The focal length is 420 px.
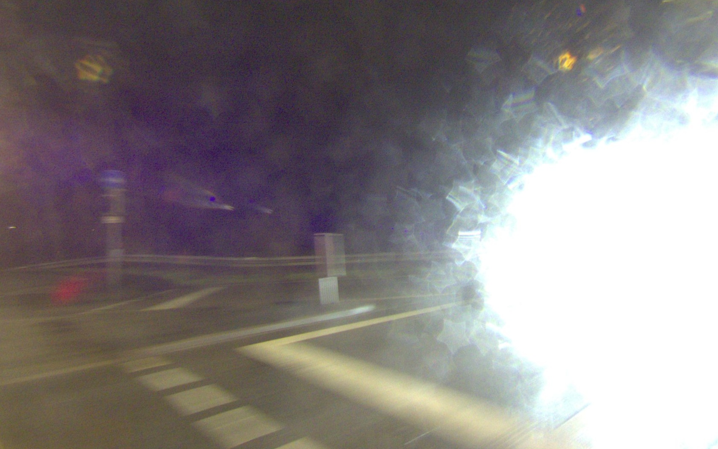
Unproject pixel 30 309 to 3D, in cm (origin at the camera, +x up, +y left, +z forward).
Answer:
(-171, 685, 874)

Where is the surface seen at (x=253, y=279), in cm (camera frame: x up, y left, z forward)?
(-171, 340, 1364)

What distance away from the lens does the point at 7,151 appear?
77.6 ft

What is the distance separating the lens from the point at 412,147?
3769cm

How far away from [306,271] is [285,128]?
21.6ft

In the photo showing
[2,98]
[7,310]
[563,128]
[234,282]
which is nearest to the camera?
[7,310]

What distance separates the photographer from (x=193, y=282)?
13.7 metres

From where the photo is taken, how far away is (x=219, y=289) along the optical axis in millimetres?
11849

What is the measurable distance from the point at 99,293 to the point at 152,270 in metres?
4.86

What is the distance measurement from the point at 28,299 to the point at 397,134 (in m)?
28.9

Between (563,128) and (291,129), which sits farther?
(563,128)

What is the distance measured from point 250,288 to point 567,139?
2629cm

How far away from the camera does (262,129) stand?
24781mm

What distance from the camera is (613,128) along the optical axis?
8024 cm

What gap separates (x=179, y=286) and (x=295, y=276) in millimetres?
3657

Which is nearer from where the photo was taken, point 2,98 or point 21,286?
point 21,286

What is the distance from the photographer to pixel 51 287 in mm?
14186

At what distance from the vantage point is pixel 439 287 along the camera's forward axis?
10.1 m

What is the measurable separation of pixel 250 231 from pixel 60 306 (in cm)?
1225

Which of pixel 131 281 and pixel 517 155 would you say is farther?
pixel 517 155

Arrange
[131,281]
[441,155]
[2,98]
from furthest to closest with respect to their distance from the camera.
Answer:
[441,155] > [2,98] > [131,281]

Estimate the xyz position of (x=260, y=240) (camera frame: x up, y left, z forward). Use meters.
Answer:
(-0.70, 4.44, 19.17)

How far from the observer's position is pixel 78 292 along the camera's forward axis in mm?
13101
